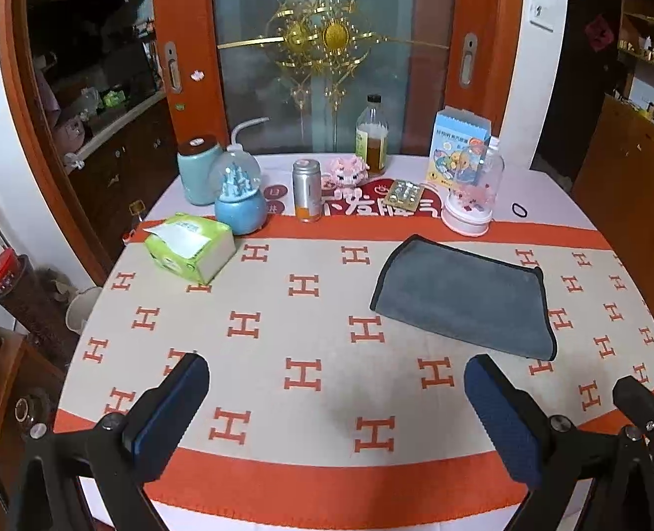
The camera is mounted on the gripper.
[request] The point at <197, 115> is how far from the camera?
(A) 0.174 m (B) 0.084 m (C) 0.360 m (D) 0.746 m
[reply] (D) 0.746 m
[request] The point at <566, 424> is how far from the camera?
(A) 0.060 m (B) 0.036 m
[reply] (A) 0.060 m
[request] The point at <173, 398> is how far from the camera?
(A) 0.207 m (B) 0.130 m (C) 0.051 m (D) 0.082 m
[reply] (D) 0.082 m
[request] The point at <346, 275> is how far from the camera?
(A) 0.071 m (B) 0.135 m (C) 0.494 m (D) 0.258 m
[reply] (C) 0.494 m
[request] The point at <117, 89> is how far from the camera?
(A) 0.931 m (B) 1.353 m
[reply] (B) 1.353 m
